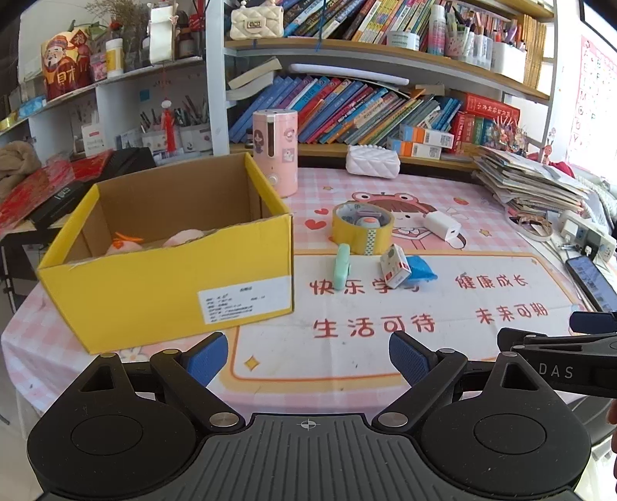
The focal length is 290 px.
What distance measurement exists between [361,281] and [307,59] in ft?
2.083

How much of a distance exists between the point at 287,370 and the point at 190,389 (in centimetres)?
18.7

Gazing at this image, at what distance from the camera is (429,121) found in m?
0.680

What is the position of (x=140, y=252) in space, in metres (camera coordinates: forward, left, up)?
(0.197, 0.132, 0.010)

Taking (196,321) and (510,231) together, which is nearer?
(196,321)

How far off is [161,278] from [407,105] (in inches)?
28.53

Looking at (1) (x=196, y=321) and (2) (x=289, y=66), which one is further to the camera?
(2) (x=289, y=66)

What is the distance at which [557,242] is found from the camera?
435 mm

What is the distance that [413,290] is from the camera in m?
0.336

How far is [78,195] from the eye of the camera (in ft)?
1.593

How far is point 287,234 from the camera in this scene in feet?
0.795

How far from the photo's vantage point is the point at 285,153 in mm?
484

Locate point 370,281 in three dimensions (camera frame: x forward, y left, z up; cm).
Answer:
(35.0, -7.4, -1.9)

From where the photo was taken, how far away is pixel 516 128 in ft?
2.078

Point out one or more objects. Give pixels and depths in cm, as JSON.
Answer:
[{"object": "yellow cardboard box", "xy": [174, 285], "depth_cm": 22.7}, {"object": "tape roll", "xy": [363, 227], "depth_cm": 37.1}, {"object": "white label", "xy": [243, 303], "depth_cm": 27.0}]

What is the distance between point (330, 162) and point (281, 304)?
51.9 centimetres

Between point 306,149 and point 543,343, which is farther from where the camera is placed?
point 306,149

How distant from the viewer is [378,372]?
0.809ft
